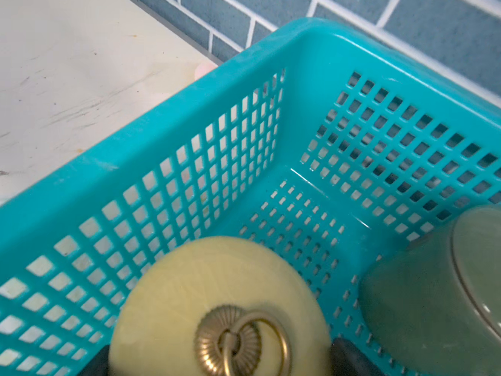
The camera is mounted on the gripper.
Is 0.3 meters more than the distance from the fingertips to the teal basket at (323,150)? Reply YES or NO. YES
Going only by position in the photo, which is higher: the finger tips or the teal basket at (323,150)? the teal basket at (323,150)
